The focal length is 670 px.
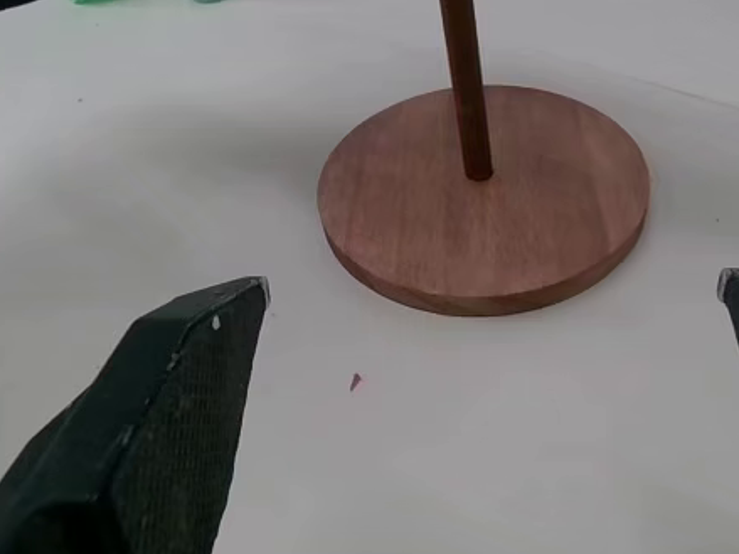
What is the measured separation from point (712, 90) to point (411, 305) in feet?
0.646

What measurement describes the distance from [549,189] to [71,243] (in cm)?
20.7

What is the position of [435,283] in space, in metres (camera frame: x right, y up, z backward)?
(0.024, -0.002, -0.240)

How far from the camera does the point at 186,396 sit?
74 mm

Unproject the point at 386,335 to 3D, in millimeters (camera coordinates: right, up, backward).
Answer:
(6, -21, -240)

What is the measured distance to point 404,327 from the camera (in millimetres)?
242

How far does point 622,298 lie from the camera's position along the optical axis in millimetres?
233

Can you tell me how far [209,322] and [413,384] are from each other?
15.0cm

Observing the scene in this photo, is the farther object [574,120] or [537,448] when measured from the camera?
[574,120]

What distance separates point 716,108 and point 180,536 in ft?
1.028

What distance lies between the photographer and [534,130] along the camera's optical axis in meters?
0.292

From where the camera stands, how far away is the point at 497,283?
0.771 ft

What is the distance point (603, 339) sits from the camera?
0.732 feet

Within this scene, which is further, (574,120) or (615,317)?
(574,120)

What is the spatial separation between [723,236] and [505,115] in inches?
4.37

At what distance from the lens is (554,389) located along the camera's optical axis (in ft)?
0.697

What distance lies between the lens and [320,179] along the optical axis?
0.949ft

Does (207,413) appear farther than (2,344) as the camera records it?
No

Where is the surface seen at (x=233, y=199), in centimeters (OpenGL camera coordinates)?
(-6.1, 3.5, -30.5)

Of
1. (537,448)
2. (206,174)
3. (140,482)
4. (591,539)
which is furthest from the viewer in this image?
(206,174)

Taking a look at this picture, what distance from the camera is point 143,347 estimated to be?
0.074 m

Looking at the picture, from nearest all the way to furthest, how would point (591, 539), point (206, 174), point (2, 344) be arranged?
point (591, 539), point (2, 344), point (206, 174)
